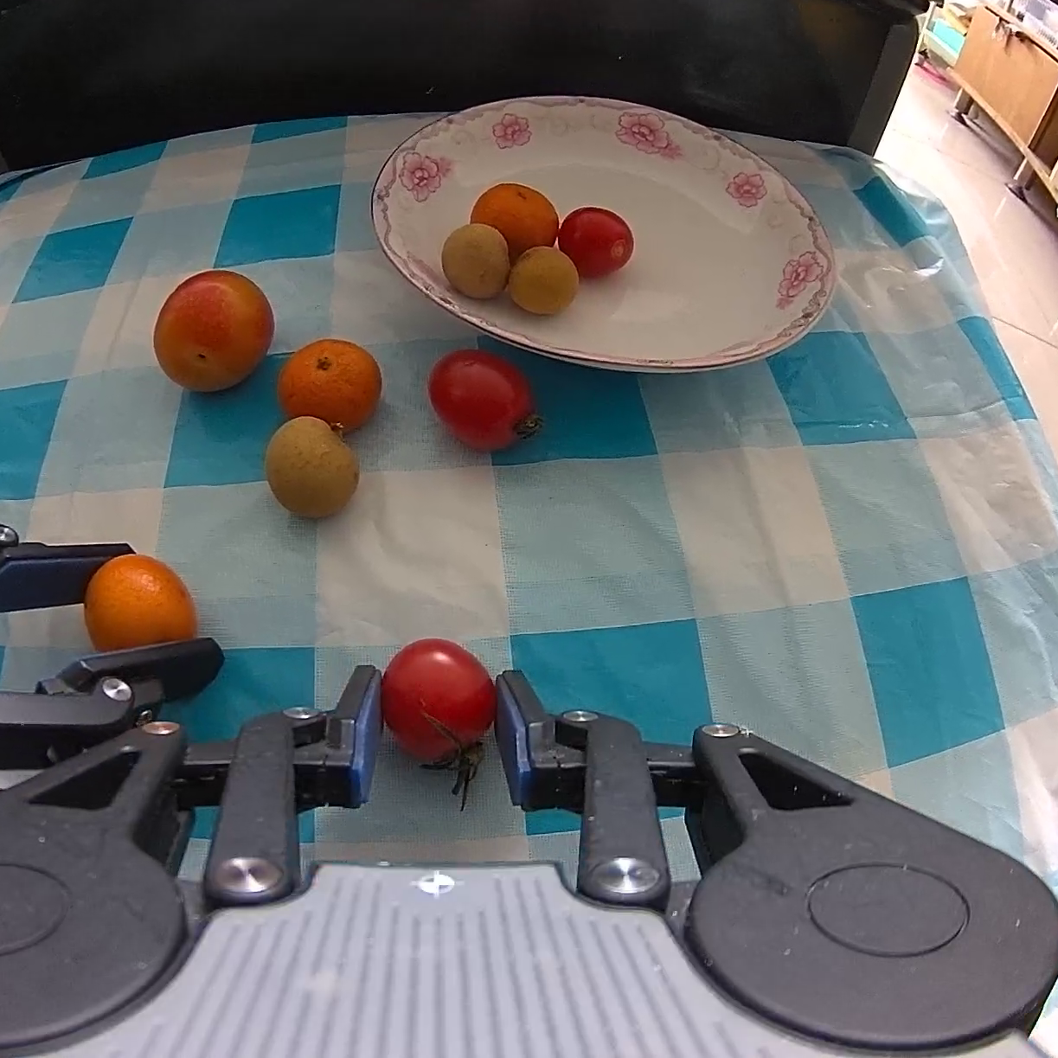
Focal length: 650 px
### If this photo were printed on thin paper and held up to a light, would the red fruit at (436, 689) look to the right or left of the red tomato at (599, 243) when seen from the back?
Right.

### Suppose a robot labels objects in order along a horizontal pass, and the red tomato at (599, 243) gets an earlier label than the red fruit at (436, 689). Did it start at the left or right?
Right.

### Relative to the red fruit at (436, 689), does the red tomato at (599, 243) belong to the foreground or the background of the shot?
The background.

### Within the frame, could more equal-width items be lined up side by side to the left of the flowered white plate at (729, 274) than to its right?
Yes.

